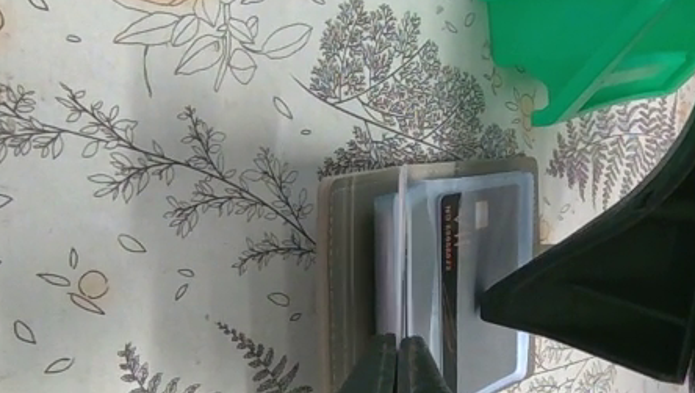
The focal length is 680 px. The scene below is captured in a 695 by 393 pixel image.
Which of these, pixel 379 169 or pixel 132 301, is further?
pixel 379 169

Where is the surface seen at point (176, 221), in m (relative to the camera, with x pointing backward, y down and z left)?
(-0.191, 0.007, 0.047)

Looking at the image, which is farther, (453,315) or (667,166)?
(453,315)

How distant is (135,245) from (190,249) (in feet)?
0.052

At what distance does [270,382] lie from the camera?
0.213 meters

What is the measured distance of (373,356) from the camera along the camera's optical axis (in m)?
0.127

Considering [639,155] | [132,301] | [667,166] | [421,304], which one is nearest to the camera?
[132,301]

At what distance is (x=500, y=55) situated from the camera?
0.916 feet

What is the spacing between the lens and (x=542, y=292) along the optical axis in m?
0.249

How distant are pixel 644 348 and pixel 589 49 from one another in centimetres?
11.1

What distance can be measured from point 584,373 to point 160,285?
0.255 m

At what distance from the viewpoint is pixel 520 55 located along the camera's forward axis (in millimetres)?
270

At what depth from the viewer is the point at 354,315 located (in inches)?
9.27

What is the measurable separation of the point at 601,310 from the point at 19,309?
18.8 cm

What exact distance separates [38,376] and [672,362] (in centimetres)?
19.9

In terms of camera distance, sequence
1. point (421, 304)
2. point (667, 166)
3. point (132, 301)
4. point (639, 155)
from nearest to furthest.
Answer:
1. point (132, 301)
2. point (667, 166)
3. point (421, 304)
4. point (639, 155)

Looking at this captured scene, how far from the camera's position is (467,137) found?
275 millimetres

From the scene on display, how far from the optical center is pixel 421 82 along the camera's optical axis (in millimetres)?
255

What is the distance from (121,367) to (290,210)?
0.225 feet

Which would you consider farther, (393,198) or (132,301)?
(393,198)

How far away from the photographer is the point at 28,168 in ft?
0.542

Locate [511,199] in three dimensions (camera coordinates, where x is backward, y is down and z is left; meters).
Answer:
(-0.278, 0.001, -0.069)

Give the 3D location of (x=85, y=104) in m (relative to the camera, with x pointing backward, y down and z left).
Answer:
(-0.174, -0.022, 0.064)
